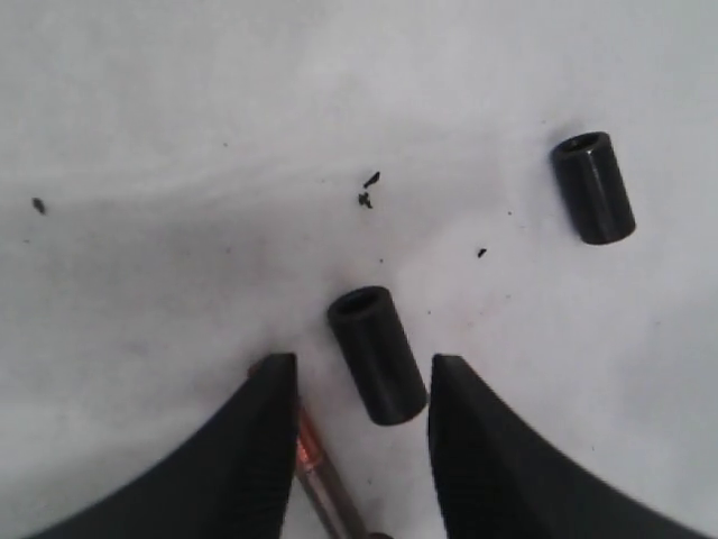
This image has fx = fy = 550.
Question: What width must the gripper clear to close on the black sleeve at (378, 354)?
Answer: 0.7 in

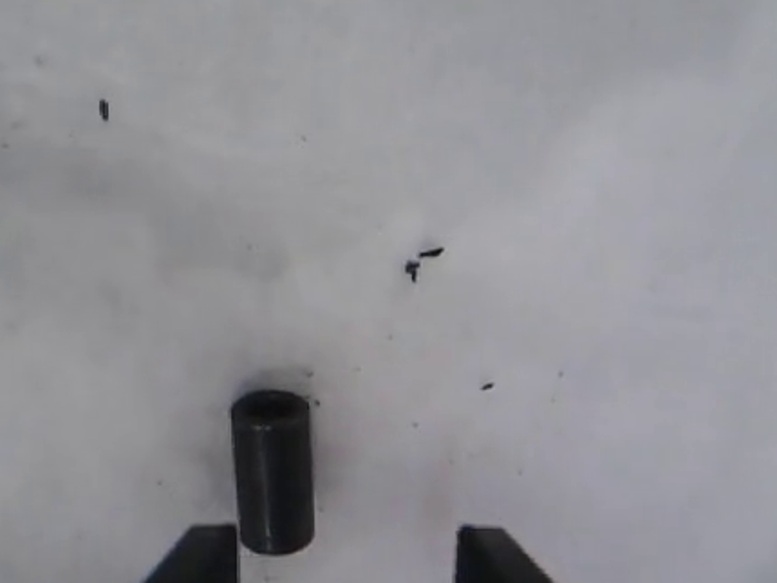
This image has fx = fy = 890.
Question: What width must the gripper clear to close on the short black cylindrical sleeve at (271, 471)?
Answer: 0.7 in

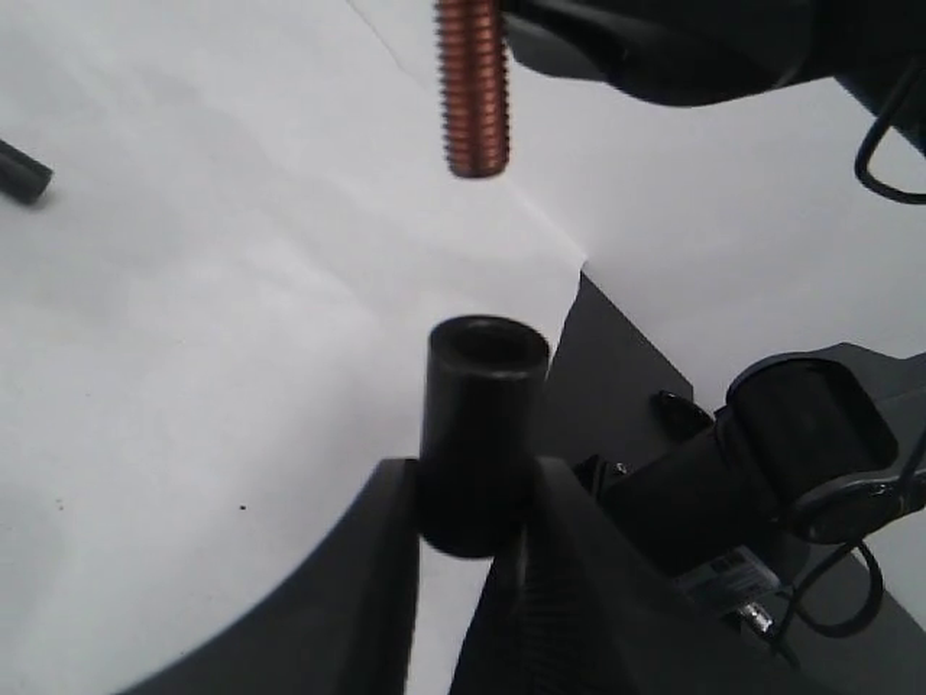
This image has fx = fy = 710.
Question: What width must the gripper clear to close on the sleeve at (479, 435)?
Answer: 0.6 in

